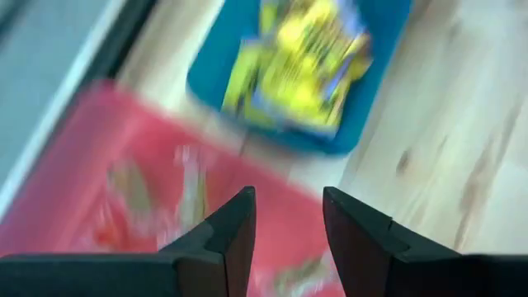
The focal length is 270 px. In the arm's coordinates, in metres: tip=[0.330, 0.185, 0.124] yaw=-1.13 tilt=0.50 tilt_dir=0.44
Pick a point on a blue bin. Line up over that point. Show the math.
Blue bin: pixel (304, 74)
Going straight down, the gripper lands at: (278, 195)
Error right in the image: about 0.021 m
Error up in the image: about 0.098 m
Image right, in the arm's axes = (cos(yaw), sin(yaw)) = (cos(-1.13), sin(-1.13)) = (0.427, -0.904)
Image up, in the arm's axes = (-sin(yaw), cos(yaw)) = (0.904, 0.427)
Move = error right * image right + error up * image up = 0.021 * (0.427, -0.904) + 0.098 * (0.904, 0.427) = (0.098, 0.023) m
Goal = tip + move = (0.330, 0.185) + (0.098, 0.023) = (0.428, 0.208) m
Length of the move = sqrt(0.098^2 + 0.023^2) = 0.101 m
Lined up before the move (within 0.02 m)? 0.101 >= 0.02, so no
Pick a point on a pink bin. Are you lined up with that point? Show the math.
Pink bin: pixel (99, 198)
Going straight down, the gripper lands at: (278, 195)
Error right in the image: about -0.154 m
Error up in the image: about -0.003 m
Image right, in the arm's axes = (cos(yaw), sin(yaw)) = (cos(-1.13), sin(-1.13)) = (0.427, -0.904)
Image up, in the arm's axes = (-sin(yaw), cos(yaw)) = (0.904, 0.427)
Move = error right * image right + error up * image up = -0.154 * (0.427, -0.904) + (-0.003) * (0.904, 0.427) = (-0.068, 0.138) m
Goal = tip + move = (0.330, 0.185) + (-0.068, 0.138) = (0.262, 0.323) m
Length of the move = sqrt((-0.068)^2 + 0.138^2) = 0.154 m
Lined up (within 0.02 m)? 0.154 >= 0.02, so no
